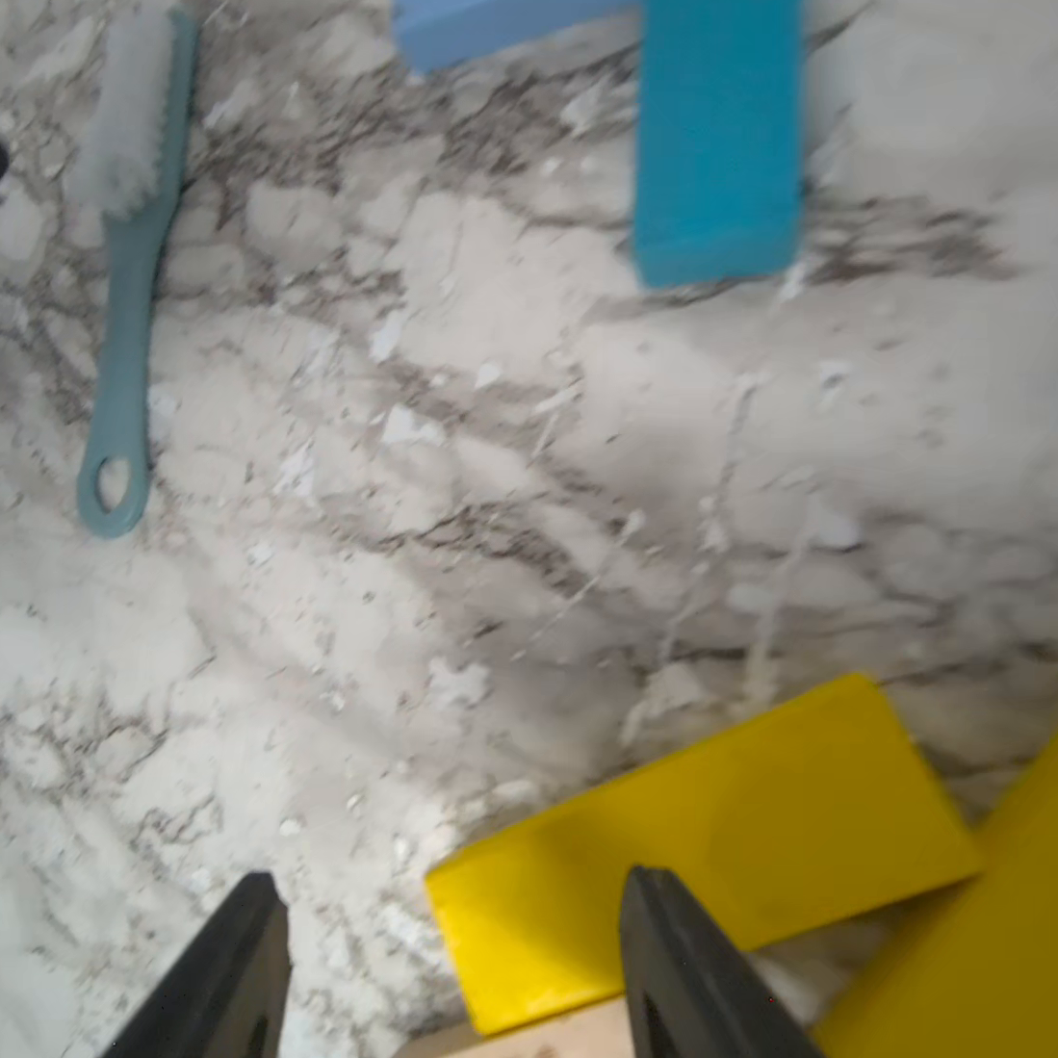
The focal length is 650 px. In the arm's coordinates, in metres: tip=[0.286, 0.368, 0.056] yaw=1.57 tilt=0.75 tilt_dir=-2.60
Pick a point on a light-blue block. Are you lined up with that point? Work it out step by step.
Light-blue block: at (718, 58)
Spot straight below the gripper: (519, 851)
Gap right in the picture: about 0.044 m
Gap up in the picture: about 0.140 m
Picture right, in the arm's axes = (cos(yaw), sin(yaw)) = (cos(1.57), sin(1.57)) = (0.001, 1.000)
Picture up, in the arm's axes = (-sin(yaw), cos(yaw)) = (-1.000, 0.001)
Move = gap right * picture right + gap up * picture up = 0.044 * (0.001, 1.000) + 0.140 * (-1.000, 0.001) = (-0.140, 0.044) m
New position = tip + move = (0.286, 0.368) + (-0.140, 0.044) = (0.146, 0.412) m
Length of the move = sqrt((-0.140)^2 + 0.044^2) = 0.147 m
Lined up (within 0.02 m)? 0.147 >= 0.02, so no
